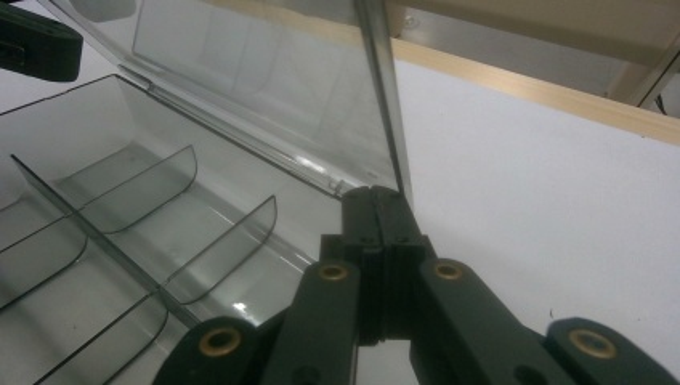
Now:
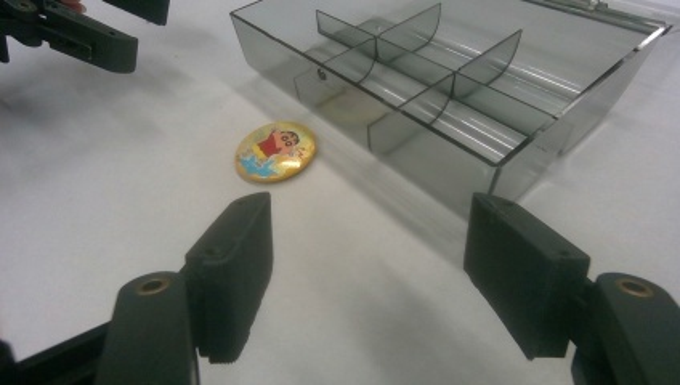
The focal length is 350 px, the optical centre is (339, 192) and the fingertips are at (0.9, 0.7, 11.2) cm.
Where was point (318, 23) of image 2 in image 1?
[20, 168]
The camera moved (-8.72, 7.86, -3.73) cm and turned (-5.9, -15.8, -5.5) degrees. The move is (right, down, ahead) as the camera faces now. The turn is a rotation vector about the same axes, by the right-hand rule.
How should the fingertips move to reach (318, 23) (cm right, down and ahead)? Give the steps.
In image 1: (20, 168)
Lens distortion: small
Without the rotation = (20, 168) rotated by (5.9, 15.8, 5.5) degrees = (165, 117)
Parallax in x = 165 − 318 = -153 px
Pixels from centre = 165 − 339 = -174 px
Depth = (focal length × move right − pixels from centre × move ahead) / parallax = (350 × (-8.72) − (-174) × (-3.73)) / (-153) = (-3052 − 649.02) / (-153) = -3701.02 / (-153) = 24.2 cm
Right of the camera = (x − centre x) × depth / focal length = (318 − 339) × 24.2 / 350 = -1.5 cm
Down from the camera = (y − centre y) × depth / focal length = (23 − 192) × 24.2 / 350 = -11.7 cm
Offset = (right, down, depth) − fingertips = (-1.5, -11.7, 24.2) − (0.9, 0.7, 11.2) = (-2.4, -12.4, 13.0) cm
Would closing now pinch that exact spot? no
